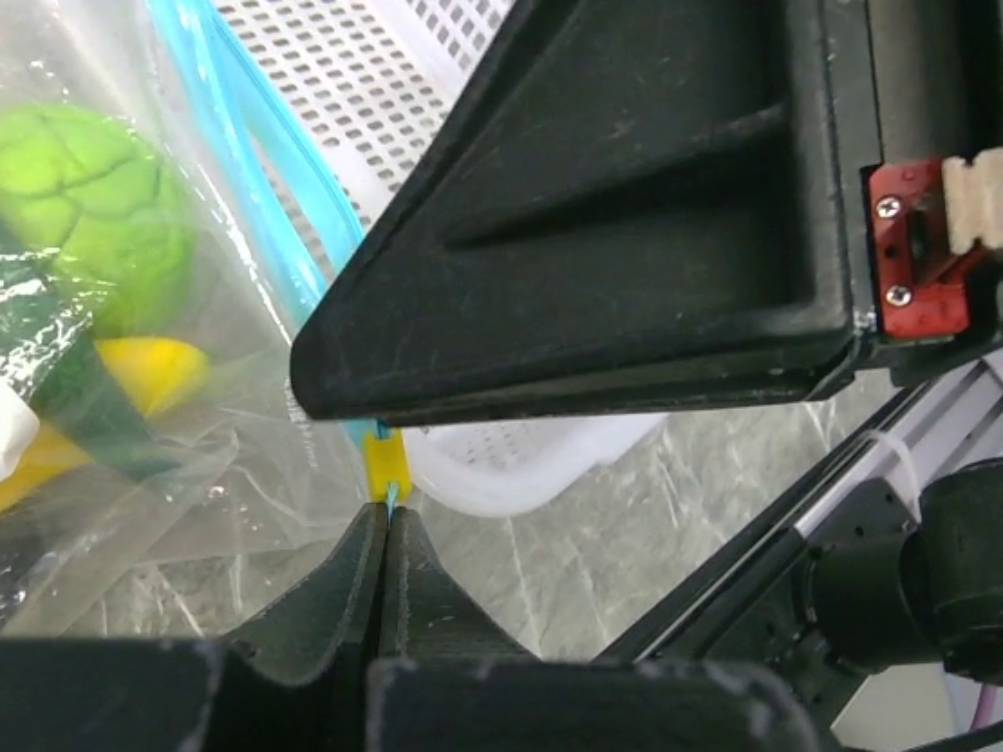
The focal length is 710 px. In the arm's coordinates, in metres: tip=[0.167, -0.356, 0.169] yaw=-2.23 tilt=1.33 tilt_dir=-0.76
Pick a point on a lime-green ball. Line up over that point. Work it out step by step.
Lime-green ball: at (82, 188)
Going straight down, the gripper lands at: (393, 522)
Error right in the image ≈ -0.081 m
Error up in the image ≈ 0.094 m
Image right, in the arm's axes = (cos(yaw), sin(yaw)) = (cos(-2.23), sin(-2.23)) = (-0.612, -0.790)
Image up, in the arm's axes = (-sin(yaw), cos(yaw)) = (0.790, -0.612)
Move = error right * image right + error up * image up = -0.081 * (-0.612, -0.790) + 0.094 * (0.790, -0.612) = (0.124, 0.006) m
Target = tip + move = (0.167, -0.356) + (0.124, 0.006) = (0.291, -0.350) m
Length of the move = sqrt(0.124^2 + 0.006^2) = 0.124 m
Lined up already (within 0.02 m)? 0.124 >= 0.02, so no
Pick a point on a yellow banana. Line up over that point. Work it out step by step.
Yellow banana: at (161, 371)
Going straight down, the gripper lands at: (393, 522)
Error right in the image ≈ -0.052 m
Error up in the image ≈ 0.057 m
Image right, in the arm's axes = (cos(yaw), sin(yaw)) = (cos(-2.23), sin(-2.23)) = (-0.612, -0.790)
Image up, in the arm's axes = (-sin(yaw), cos(yaw)) = (0.790, -0.612)
Move = error right * image right + error up * image up = -0.052 * (-0.612, -0.790) + 0.057 * (0.790, -0.612) = (0.077, 0.006) m
Target = tip + move = (0.167, -0.356) + (0.077, 0.006) = (0.244, -0.350) m
Length of the move = sqrt(0.077^2 + 0.006^2) = 0.077 m
Lined up already (within 0.02 m)? 0.077 >= 0.02, so no
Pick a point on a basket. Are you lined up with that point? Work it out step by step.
Basket: at (371, 73)
Going straight down, the gripper lands at: (393, 522)
Error right in the image ≈ 0.025 m (as if seen from straight overhead; perspective puts the point's pixel left of the landing spot)
Error up in the image ≈ 0.309 m
Image right, in the arm's axes = (cos(yaw), sin(yaw)) = (cos(-2.23), sin(-2.23)) = (-0.612, -0.790)
Image up, in the arm's axes = (-sin(yaw), cos(yaw)) = (0.790, -0.612)
Move = error right * image right + error up * image up = 0.025 * (-0.612, -0.790) + 0.309 * (0.790, -0.612) = (0.229, -0.209) m
Target = tip + move = (0.167, -0.356) + (0.229, -0.209) = (0.396, -0.565) m
Length of the move = sqrt(0.229^2 + (-0.209)^2) = 0.310 m
Lined up (within 0.02 m)? 0.310 >= 0.02, so no
